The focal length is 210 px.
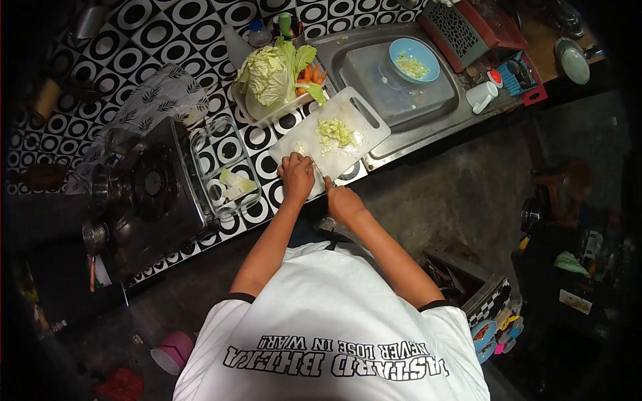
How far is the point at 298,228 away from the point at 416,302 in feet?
2.033

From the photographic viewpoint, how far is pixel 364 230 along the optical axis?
400 millimetres

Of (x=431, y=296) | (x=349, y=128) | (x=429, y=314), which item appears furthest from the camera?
(x=349, y=128)

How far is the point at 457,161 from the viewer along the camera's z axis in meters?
1.393

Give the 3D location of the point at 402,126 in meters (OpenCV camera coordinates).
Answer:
(0.262, -0.243, 0.606)

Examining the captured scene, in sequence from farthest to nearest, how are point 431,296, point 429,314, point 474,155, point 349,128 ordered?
point 474,155 > point 349,128 > point 431,296 > point 429,314

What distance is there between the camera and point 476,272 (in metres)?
0.800

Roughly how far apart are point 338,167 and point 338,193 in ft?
0.497

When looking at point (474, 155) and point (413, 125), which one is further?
point (474, 155)

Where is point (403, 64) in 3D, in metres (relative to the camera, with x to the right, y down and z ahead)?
(0.264, -0.442, 0.518)

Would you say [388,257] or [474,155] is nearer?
[388,257]

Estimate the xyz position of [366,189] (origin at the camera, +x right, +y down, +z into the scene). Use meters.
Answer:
(0.302, -0.082, 1.393)

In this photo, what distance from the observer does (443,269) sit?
114.6cm

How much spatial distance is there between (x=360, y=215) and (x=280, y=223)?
0.173 meters

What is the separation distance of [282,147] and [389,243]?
0.400 m

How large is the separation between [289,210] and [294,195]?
0.047 meters

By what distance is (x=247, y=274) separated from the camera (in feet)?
1.147

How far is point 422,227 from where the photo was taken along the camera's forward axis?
1.418 metres

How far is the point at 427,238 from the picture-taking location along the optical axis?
4.648 feet

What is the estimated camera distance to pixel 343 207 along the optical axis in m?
0.437

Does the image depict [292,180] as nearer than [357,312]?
No

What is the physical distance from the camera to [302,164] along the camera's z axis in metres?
0.519

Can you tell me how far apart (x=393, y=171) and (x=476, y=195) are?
855 mm
